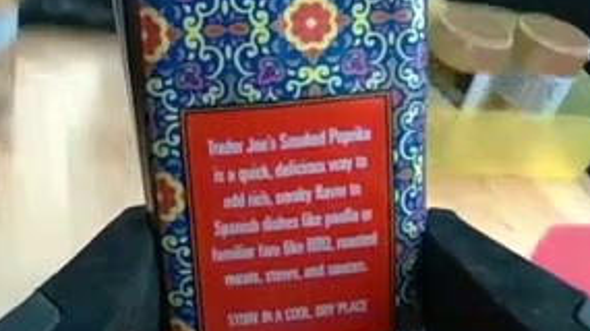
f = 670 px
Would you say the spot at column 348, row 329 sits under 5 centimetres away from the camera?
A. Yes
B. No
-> B. No
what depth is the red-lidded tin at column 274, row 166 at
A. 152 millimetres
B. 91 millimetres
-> B. 91 millimetres
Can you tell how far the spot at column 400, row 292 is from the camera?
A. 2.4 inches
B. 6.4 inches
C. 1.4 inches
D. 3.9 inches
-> D. 3.9 inches
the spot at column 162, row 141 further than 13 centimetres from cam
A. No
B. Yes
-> A. No
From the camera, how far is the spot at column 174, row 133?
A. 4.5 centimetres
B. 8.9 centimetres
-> B. 8.9 centimetres
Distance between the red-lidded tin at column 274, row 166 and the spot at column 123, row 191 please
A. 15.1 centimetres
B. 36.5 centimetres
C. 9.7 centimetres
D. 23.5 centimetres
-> B. 36.5 centimetres
